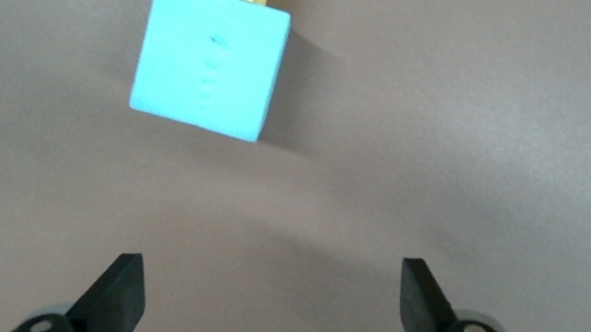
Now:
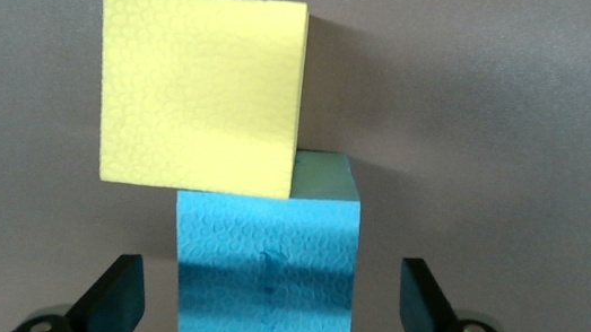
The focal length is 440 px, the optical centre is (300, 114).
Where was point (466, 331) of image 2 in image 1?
on the gripper
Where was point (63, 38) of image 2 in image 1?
out of view
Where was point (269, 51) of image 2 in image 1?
out of view
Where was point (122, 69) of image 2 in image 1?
out of view
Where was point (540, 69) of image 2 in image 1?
[454, 0]
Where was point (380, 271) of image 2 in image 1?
[298, 133]
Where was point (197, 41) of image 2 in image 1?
out of view
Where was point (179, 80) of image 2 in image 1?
out of view
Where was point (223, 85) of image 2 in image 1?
out of view
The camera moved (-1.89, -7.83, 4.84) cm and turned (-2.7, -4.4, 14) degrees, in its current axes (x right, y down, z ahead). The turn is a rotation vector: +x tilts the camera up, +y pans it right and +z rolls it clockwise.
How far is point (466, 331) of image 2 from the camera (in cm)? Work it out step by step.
In image 1: it moves with the camera, so can't triangulate
Depth ≈ 10.5 cm
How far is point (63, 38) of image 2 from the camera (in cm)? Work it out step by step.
In image 1: out of view, so can't triangulate
Depth ≈ 19.3 cm
